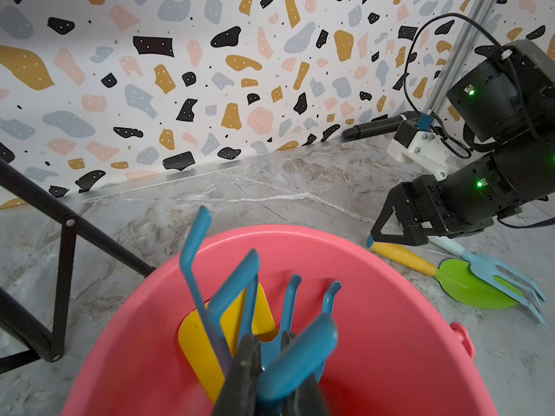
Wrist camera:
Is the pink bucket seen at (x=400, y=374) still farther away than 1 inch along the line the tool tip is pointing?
Yes.
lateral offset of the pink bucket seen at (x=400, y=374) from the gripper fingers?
Right: 8.8 centimeters.
